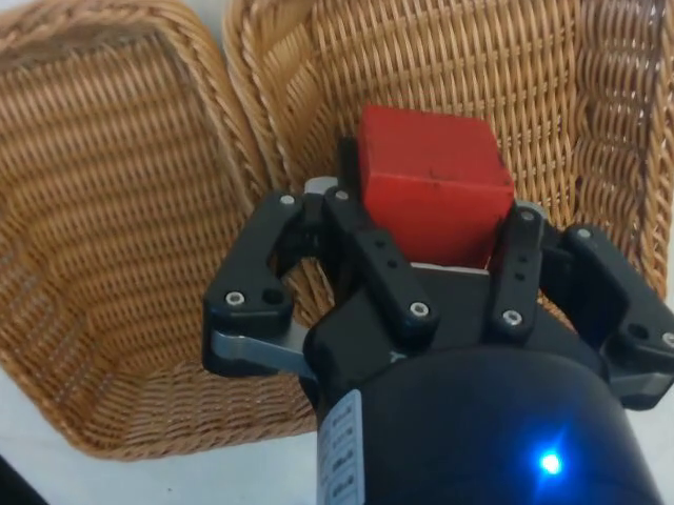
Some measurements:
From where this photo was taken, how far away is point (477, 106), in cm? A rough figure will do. 34 cm
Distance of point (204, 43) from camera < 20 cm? no
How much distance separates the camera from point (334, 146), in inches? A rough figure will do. 14 in
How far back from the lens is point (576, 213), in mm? 380 mm
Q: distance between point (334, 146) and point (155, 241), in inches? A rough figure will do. 5 in
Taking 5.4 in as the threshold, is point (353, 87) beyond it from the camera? yes
